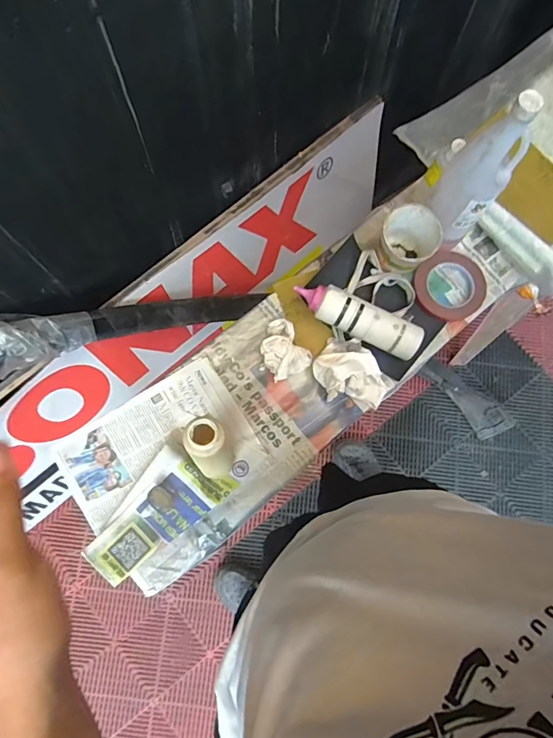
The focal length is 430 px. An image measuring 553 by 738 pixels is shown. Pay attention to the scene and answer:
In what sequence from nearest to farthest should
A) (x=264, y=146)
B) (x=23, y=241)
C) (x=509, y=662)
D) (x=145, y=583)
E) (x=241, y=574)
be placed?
(x=509, y=662), (x=145, y=583), (x=23, y=241), (x=264, y=146), (x=241, y=574)

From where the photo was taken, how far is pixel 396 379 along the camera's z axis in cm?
71.4

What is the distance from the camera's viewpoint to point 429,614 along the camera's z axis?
9.61 inches

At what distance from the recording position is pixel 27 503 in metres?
1.195

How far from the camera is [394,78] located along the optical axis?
1157 millimetres

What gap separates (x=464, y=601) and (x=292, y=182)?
1059 mm

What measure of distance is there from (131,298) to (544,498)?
1.367m

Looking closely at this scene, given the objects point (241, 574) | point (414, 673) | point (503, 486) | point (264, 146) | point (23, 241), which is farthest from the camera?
point (503, 486)

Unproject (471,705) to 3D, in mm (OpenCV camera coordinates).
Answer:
(94, 162, 194)

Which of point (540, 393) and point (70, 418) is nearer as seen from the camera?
point (70, 418)

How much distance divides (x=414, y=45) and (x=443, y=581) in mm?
1248

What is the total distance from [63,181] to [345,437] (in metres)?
1.016

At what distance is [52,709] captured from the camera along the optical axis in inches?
8.54

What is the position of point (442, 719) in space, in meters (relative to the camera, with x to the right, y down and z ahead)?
(0.082, 0.172, 0.198)

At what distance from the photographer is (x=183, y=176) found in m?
0.909

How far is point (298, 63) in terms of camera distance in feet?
2.962

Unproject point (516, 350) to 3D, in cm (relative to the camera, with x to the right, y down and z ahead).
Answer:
(81.8, -5.5, 150.3)

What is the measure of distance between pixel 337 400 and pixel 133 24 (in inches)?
23.53

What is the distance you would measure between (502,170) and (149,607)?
135.2cm

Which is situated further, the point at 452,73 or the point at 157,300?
the point at 452,73

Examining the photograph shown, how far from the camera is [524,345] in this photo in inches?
59.58

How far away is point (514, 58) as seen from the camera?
34.62 inches
